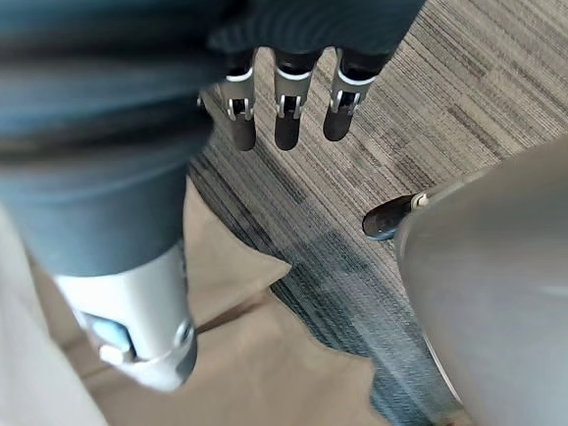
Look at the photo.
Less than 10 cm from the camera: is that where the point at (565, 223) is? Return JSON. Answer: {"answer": false}
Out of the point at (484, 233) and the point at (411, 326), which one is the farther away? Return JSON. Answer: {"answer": "point at (411, 326)"}
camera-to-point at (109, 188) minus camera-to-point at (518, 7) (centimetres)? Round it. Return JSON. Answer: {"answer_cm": -46}
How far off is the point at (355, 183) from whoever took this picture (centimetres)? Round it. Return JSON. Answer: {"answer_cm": 58}
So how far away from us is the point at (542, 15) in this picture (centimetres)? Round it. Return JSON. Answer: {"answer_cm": 50}
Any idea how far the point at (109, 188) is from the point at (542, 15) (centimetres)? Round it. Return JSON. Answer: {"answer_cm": 72}
